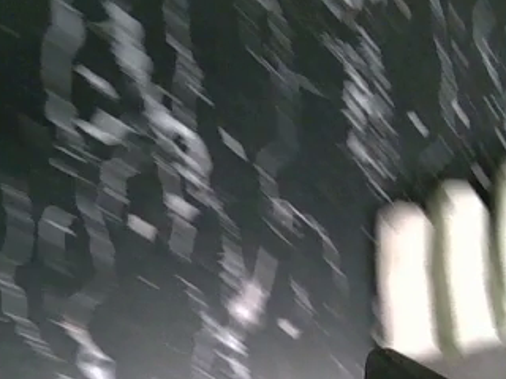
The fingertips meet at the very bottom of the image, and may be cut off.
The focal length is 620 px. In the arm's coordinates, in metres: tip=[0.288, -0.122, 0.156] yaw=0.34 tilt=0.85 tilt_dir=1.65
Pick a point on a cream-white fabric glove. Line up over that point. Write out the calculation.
Cream-white fabric glove: pixel (470, 281)
Spot straight below the gripper: (91, 306)
Offset right in the picture ≈ 0.198 m
Offset up in the picture ≈ 0.009 m
Picture right, in the arm's axes = (cos(yaw), sin(yaw)) = (cos(0.34), sin(0.34)) = (0.943, 0.333)
Picture up, in the arm's axes = (-sin(yaw), cos(yaw)) = (-0.333, 0.943)
Move = offset right · picture right + offset up · picture up = 0.198 · (0.943, 0.333) + 0.009 · (-0.333, 0.943) = (0.184, 0.074) m
New position = tip + move = (0.288, -0.122) + (0.184, 0.074) = (0.472, -0.048) m
Distance to move = √(0.184² + 0.074²) = 0.198 m
Lined up already (within 0.02 m)? 0.198 ≥ 0.02, so no
